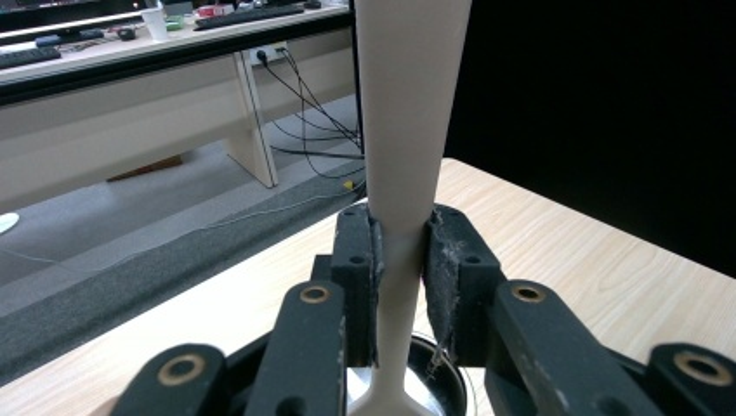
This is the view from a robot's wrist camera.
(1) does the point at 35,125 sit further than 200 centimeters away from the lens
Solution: No.
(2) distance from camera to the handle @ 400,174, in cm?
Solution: About 8.5 centimeters from the camera.
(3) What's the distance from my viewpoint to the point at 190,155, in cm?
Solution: 185.7 centimeters or so.
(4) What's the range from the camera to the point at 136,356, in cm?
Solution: Close to 40.1 centimeters.
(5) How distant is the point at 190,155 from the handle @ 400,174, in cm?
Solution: Straight line: 199.9 centimeters.
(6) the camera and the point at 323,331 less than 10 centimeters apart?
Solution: Yes.
